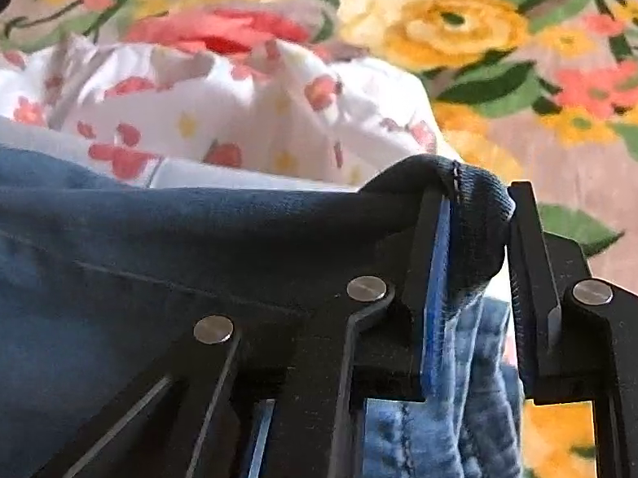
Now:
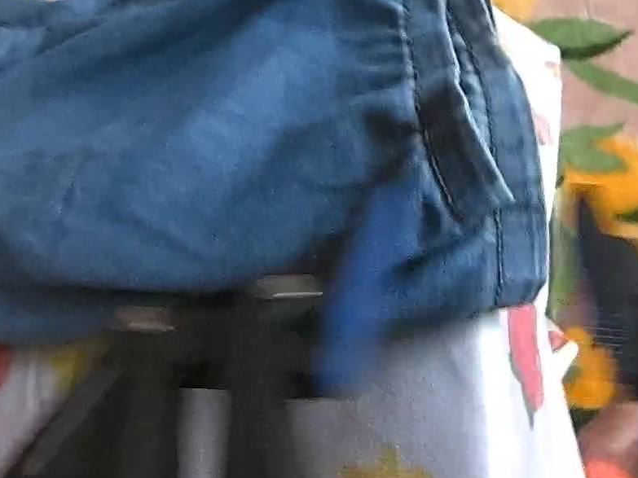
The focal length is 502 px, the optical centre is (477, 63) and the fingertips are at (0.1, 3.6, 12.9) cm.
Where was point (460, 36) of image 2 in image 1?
[477, 464]
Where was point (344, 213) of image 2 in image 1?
out of view
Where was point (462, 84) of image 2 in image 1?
out of view
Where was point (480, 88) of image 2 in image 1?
out of view
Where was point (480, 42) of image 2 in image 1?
out of view
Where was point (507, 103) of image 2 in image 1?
out of view
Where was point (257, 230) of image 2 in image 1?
out of view
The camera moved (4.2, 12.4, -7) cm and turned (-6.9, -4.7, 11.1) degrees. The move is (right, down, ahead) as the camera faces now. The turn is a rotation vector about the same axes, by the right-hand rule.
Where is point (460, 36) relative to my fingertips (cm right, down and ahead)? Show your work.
Same point in image 1: (477, 464)
Lens distortion: too large to triangulate
Depth ~ 20.1 cm
Right of the camera = (x - centre x) * depth / focal length = (460 - 477) * 20.1 / 502 = -0.7 cm
Down from the camera = (y - centre y) * depth / focal length = (36 - 63) * 20.1 / 502 = -1.1 cm
From the fingertips = (right, down, depth) - fingertips = (-0.7, -1.1, 20.1) - (0.1, 3.6, 12.9) = (-0.8, -4.7, 7.2) cm
Between the fingers? no
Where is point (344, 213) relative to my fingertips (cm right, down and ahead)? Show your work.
Same point in image 1: out of view, so can't triangulate
Depth ~ 14.3 cm
Right of the camera ~ -4.0 cm
Down from the camera ~ 4.6 cm
From the fingertips = (right, down, depth) - fingertips = (-4.0, 4.6, 14.3) - (0.1, 3.6, 12.9) = (-4.1, 1.0, 1.4) cm
Between the fingers? maybe
